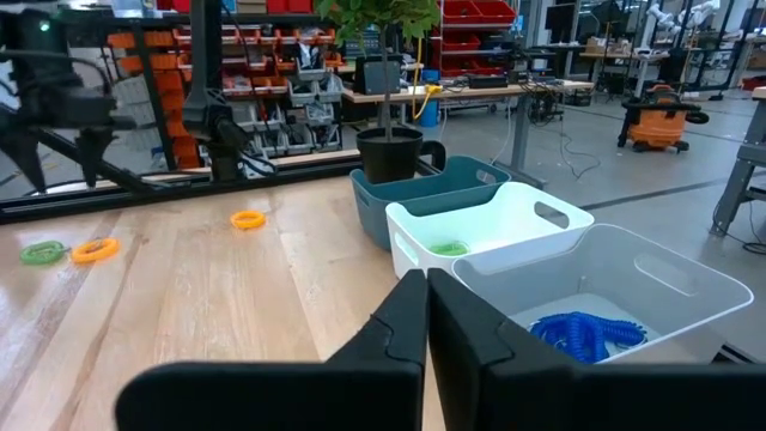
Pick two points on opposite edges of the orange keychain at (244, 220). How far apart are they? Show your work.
True span ≈ 5.5 cm
Opposite edges: (231, 220), (265, 220)
Span in pixels = 265 - 231 = 34 px
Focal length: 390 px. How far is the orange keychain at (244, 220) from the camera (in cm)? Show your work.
Depth = focal length * true span / span in pixels = 390 * 5.5 / 34 = 63.1 cm
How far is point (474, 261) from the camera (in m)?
0.340
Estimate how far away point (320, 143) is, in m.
2.398
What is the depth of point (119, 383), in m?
0.316
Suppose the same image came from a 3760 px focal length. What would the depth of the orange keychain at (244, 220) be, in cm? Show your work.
Depth = focal length * true span / span in pixels = 3760 * 5.5 / 34 = 608.2 cm
